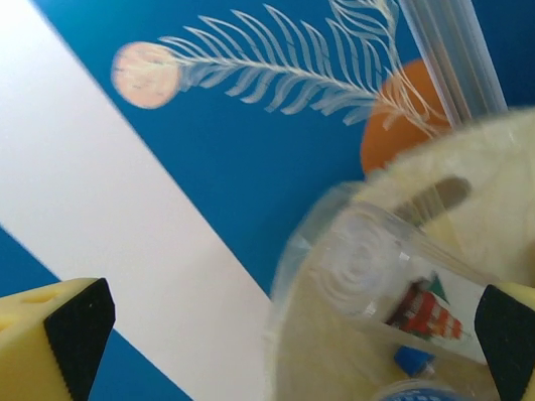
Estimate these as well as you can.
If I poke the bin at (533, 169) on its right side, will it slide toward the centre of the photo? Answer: yes
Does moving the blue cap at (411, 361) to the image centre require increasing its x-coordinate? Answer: no
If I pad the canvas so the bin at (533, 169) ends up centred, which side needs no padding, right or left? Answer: left
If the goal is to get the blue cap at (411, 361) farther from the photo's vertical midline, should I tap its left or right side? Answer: left
